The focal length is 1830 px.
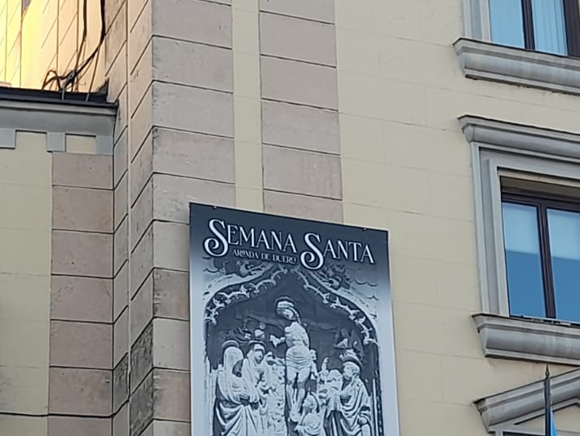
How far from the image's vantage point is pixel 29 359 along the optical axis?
1833 cm

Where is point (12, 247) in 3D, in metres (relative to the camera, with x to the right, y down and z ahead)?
(-2.87, 0.31, 18.86)

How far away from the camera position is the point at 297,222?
18.2 metres

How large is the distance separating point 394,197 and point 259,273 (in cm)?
190

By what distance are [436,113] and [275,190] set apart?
219 cm

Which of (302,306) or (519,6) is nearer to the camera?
(302,306)

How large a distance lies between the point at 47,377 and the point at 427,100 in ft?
16.3

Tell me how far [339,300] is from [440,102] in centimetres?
281

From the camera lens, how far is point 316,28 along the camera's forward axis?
1944cm

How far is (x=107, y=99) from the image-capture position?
1999 cm

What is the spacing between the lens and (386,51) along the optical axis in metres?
19.6

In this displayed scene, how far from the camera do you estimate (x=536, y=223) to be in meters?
19.9

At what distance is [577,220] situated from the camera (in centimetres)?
2011

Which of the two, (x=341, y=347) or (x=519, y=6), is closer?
(x=341, y=347)

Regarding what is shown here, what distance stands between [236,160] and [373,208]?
1515 millimetres

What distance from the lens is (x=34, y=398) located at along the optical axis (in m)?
18.2

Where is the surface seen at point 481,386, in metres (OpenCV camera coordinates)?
(1.91, 1.68, 18.25)

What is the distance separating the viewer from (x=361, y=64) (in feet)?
63.7

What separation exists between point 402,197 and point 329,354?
6.83 feet

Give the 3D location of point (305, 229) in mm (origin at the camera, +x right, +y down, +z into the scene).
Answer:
(153, 118, 18189)
